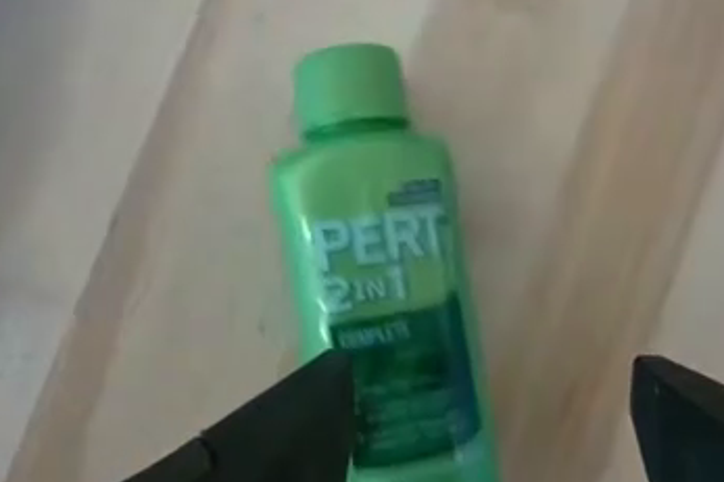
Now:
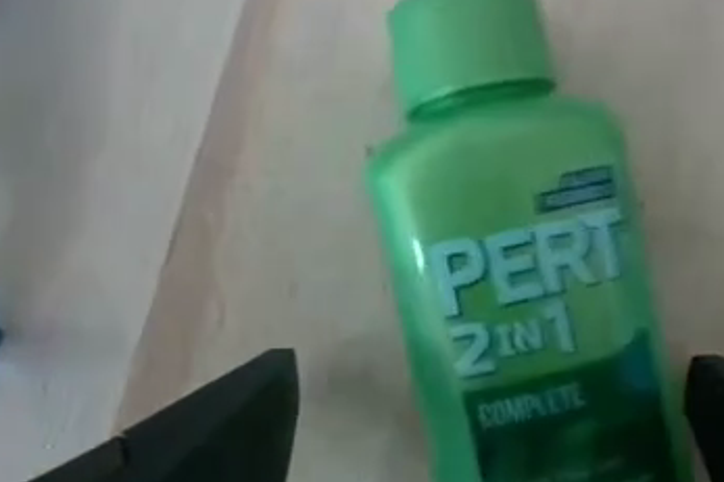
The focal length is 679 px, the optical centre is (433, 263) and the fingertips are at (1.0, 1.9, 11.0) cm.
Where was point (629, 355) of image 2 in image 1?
[444, 306]
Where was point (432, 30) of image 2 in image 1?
[325, 79]
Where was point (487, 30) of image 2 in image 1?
[362, 82]
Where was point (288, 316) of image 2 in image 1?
[202, 279]
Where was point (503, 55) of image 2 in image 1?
[373, 100]
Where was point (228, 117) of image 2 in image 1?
[167, 127]
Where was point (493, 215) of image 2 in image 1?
[357, 206]
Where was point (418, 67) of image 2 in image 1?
[313, 104]
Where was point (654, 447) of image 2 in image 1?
[457, 368]
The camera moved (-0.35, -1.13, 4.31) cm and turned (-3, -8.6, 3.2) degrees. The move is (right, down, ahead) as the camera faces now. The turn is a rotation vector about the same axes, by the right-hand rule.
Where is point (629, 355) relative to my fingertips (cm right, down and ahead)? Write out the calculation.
Same point in image 1: (444, 306)
Lens distortion: small
Corrected for the turn = (444, 306) rotated by (3, 8.6, -3.2) degrees = (548, 267)
Disparity in y = 267 - 355 = -88 px
Pixels from centre = 267 - 263 = 4 px
Depth = (focal length * move down - pixels from centre * move ahead) / disparity = (679 * (-1.13) - 4 * 4.31) / (-88) = (-767.27 - 17.24) / (-88) = -784.51 / (-88) = 8.9 cm
Right of the camera = (x - centre x) * depth / focal length = (629 - 433) * 8.9 / 679 = 2.6 cm
Down from the camera = (y - centre y) * depth / focal length = (355 - 263) * 8.9 / 679 = 1.2 cm
Offset = (right, down, depth) - fingertips = (2.6, 1.2, 8.9) - (1.0, 1.9, 11.0) = (1.6, -0.7, -2.1) cm
Between the fingers? maybe
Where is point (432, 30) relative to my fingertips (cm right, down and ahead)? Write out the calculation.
Same point in image 1: (325, 79)
Lens distortion: small
Corrected for the turn = (325, 79) rotated by (3, 8.6, -3.2) degrees = (416, 47)
Disparity in y = 47 - 30 = 17 px
Pixels from centre = 47 - 263 = -216 px
Depth = (focal length * move down - pixels from centre * move ahead) / disparity = (679 * (-1.13) - (-216) * 4.31) / 17 = (-767.27 - (-930.96)) / 17 = 163.69 / 17 = 9.6 cm
Right of the camera = (x - centre x) * depth / focal length = (432 - 433) * 9.6 / 679 = 0.0 cm
Down from the camera = (y - centre y) * depth / focal length = (30 - 263) * 9.6 / 679 = -3.3 cm
Offset = (right, down, depth) - fingertips = (0.0, -3.3, 9.6) - (1.0, 1.9, 11.0) = (-1.0, -5.2, -1.4) cm
Between the fingers? no
